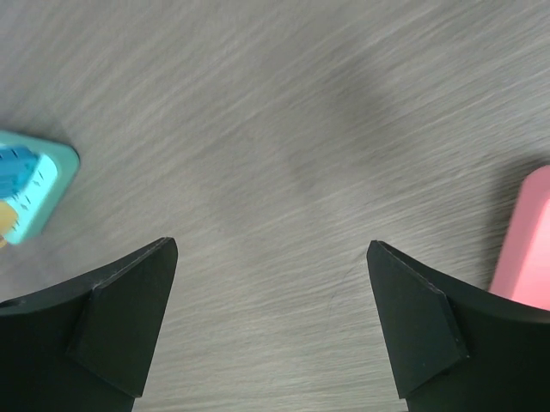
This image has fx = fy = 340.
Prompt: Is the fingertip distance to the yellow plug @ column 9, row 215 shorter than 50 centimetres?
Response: Yes.

